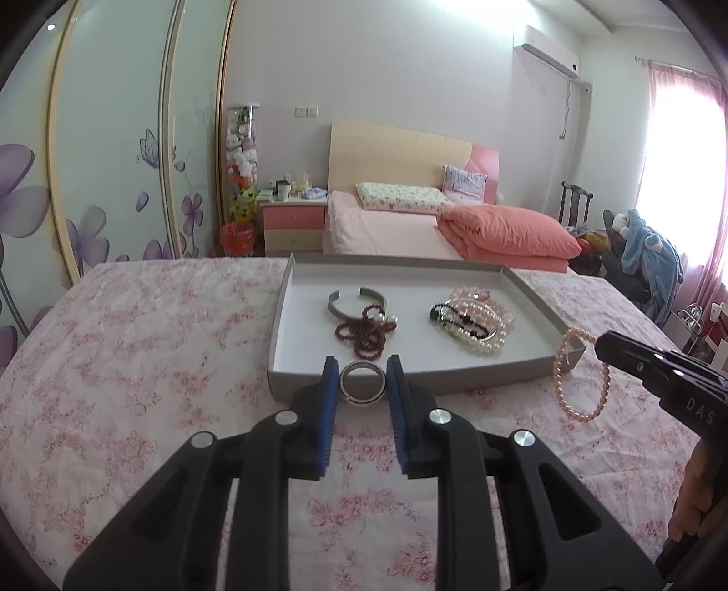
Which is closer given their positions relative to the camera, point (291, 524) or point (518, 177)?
point (291, 524)

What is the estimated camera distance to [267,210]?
1.800 meters

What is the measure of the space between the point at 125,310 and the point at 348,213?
1512 mm

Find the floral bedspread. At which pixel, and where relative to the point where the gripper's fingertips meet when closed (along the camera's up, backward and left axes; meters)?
(137, 364), offset (-0.032, -0.072, 0.223)

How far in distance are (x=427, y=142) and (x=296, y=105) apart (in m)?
1.069

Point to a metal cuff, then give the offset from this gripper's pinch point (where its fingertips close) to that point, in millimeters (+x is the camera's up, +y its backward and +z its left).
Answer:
(346, 305), offset (25, -194, 19)

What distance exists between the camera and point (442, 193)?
2010mm

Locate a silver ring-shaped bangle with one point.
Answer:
(363, 387)

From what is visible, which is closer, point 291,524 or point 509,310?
point 291,524

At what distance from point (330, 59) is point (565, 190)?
2314 millimetres

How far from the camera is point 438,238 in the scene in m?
1.461

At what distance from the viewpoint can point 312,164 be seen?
200.0cm

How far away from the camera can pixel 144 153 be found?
2.810 feet

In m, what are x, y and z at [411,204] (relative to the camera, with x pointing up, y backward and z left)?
(0.609, -1.766, -0.318)

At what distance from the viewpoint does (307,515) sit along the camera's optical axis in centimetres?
13.0

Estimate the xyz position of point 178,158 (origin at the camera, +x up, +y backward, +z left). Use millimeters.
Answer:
(772, -1168, 1029)

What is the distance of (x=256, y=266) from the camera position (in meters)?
0.393

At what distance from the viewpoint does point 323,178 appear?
6.804 ft

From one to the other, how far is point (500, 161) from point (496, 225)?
1.553 meters

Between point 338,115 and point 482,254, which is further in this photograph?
point 338,115
